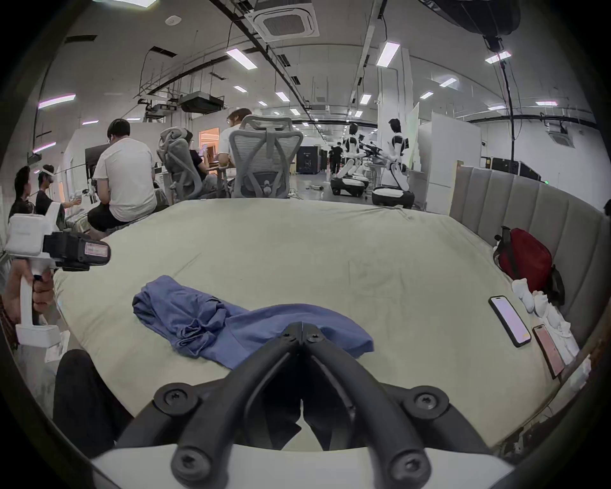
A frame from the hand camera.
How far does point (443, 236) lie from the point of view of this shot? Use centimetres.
Somewhere near 63.4 cm.

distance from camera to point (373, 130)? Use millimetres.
6080 mm.

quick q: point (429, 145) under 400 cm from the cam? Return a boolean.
true

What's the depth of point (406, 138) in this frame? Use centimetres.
That's 218.7 cm.

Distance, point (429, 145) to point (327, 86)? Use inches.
That's roughly 232.6 in.

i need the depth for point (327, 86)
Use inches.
I'd say 216.8 in.

